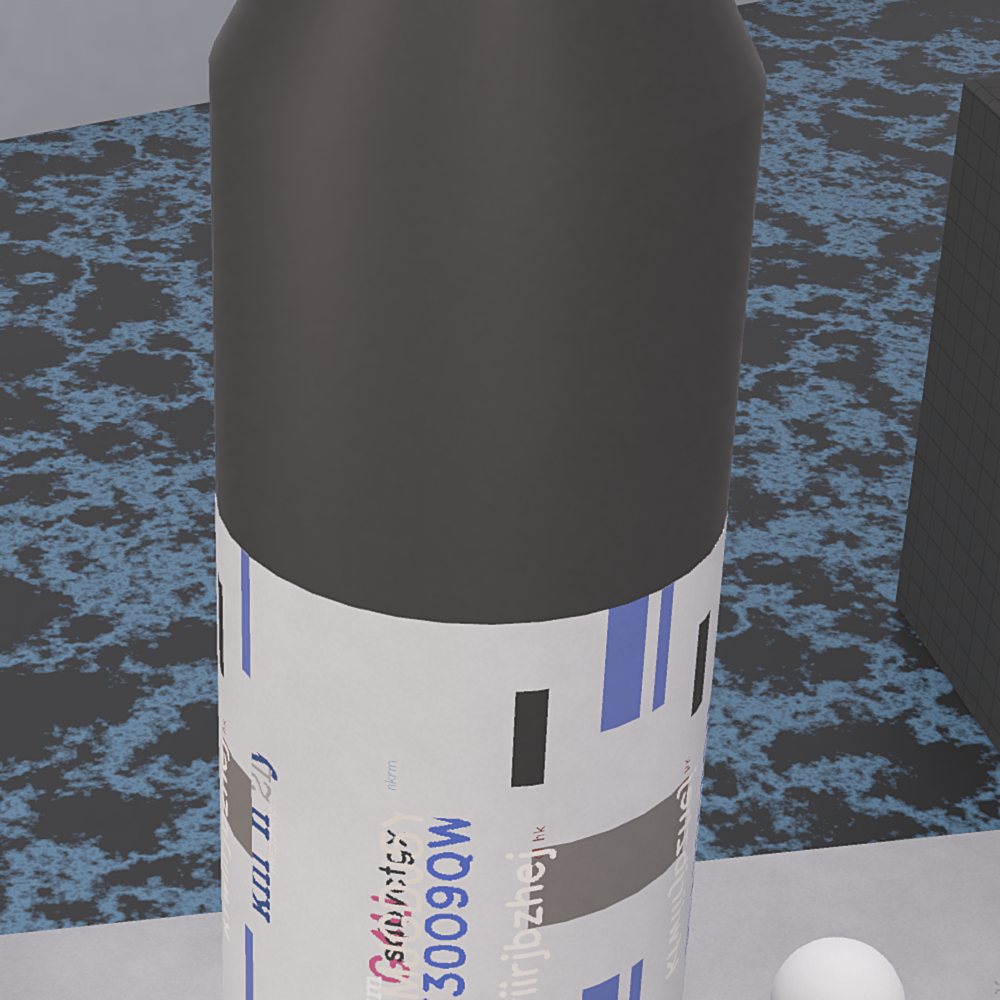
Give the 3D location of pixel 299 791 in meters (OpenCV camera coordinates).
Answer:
(-0.034, 0.049, 0.431)

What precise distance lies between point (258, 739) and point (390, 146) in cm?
11.6

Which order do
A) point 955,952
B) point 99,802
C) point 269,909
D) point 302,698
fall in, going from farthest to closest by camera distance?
point 99,802
point 955,952
point 269,909
point 302,698

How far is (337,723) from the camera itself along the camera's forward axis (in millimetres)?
419

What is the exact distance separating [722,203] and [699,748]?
10.7 centimetres

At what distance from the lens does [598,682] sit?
41.6cm

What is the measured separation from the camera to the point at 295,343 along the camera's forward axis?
39.2 cm

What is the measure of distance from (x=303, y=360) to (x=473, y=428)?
28 mm

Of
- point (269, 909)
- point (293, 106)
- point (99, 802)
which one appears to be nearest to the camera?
point (293, 106)

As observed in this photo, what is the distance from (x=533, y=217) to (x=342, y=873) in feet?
0.409

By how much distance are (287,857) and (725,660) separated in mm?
1771

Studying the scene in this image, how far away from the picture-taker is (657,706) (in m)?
0.428

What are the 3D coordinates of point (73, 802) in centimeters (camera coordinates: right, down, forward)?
(-32.9, 23.3, 197.6)

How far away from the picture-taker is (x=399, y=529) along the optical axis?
0.397 m

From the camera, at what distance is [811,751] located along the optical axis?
2.077 m

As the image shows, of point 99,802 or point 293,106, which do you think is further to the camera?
point 99,802

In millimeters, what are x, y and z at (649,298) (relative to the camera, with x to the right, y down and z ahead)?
(22, -30, 386)

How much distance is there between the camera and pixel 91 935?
0.577 metres

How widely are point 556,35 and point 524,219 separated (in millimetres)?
27

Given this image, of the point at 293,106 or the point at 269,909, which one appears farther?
the point at 269,909

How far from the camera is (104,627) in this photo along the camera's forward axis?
220.2cm

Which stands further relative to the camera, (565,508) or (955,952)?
(955,952)

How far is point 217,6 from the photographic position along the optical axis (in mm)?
3304
